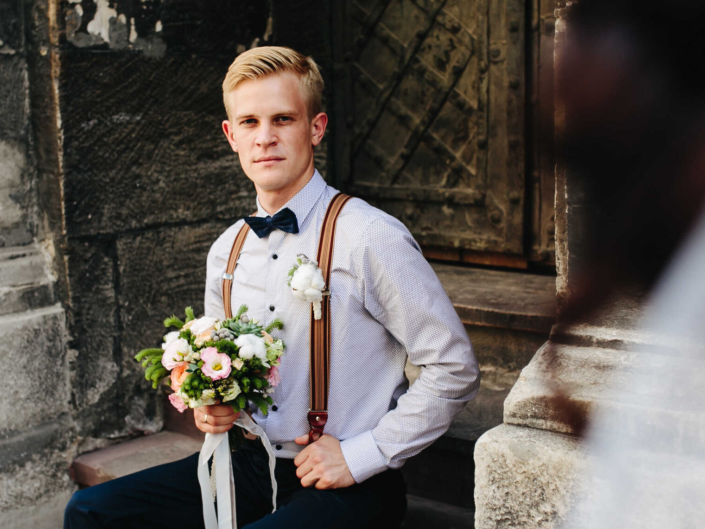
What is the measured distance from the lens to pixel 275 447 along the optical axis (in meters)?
2.27

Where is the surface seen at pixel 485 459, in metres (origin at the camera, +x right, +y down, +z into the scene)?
(0.22, 0.33, 1.60)

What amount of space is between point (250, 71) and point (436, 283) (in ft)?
2.12

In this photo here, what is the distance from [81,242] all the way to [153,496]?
1.12m

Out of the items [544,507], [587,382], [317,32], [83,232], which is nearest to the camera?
[587,382]

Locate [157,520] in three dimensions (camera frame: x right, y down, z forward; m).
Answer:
(-0.47, 0.61, 2.25)

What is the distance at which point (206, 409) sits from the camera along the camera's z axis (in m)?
2.09

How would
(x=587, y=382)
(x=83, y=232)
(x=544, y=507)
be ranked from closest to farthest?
(x=587, y=382) < (x=544, y=507) < (x=83, y=232)

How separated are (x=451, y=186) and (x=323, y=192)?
1.30 metres

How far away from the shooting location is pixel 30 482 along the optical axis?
306 centimetres

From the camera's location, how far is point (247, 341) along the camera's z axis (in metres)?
2.01

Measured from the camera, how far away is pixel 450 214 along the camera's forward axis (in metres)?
3.55

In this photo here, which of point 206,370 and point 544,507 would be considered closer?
point 544,507

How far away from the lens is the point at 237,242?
92.7 inches

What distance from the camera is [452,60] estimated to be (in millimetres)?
3451

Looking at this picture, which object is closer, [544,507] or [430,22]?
[544,507]

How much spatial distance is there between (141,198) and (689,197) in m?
2.91

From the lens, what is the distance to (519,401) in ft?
5.24

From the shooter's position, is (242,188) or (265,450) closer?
(265,450)

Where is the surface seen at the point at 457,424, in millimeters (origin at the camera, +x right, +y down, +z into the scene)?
(302, 458, 2722)

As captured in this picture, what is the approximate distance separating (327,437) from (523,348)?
1074 mm

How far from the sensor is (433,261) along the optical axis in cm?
369

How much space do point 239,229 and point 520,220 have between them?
4.27 feet
